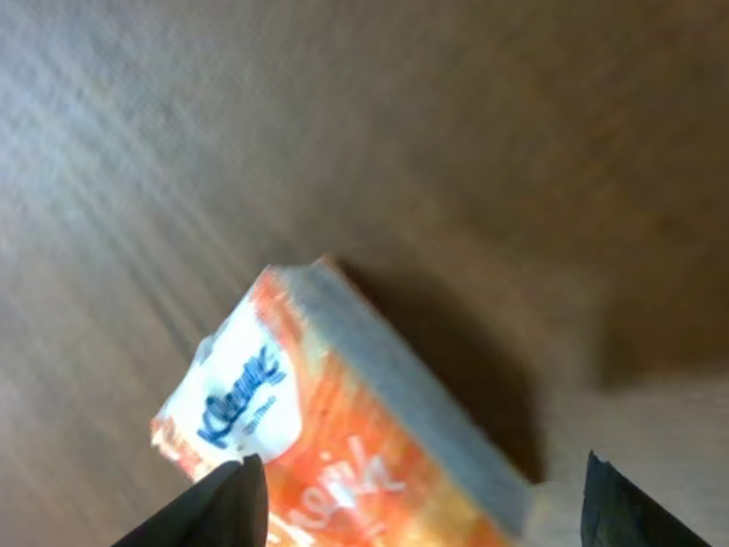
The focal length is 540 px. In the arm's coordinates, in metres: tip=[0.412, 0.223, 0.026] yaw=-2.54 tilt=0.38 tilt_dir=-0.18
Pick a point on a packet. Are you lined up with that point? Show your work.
Packet: at (308, 392)
Going straight down, the gripper lands at: (416, 482)
Error right in the image ≈ -0.023 m
Error up in the image ≈ 0.014 m
Image right, in the arm's axes = (cos(yaw), sin(yaw)) = (cos(-2.54), sin(-2.54)) = (-0.824, -0.566)
Image up, in the arm's axes = (-sin(yaw), cos(yaw)) = (0.566, -0.824)
Move = error right × image right + error up × image up = -0.023 × (-0.824, -0.566) + 0.014 × (0.566, -0.824) = (0.027, 0.001) m
New position = tip + move = (0.412, 0.223) + (0.027, 0.001) = (0.439, 0.224) m
Distance to move = √(0.027² + 0.001²) = 0.027 m
Lined up (within 0.02 m)? 0.027 ≥ 0.02, so no
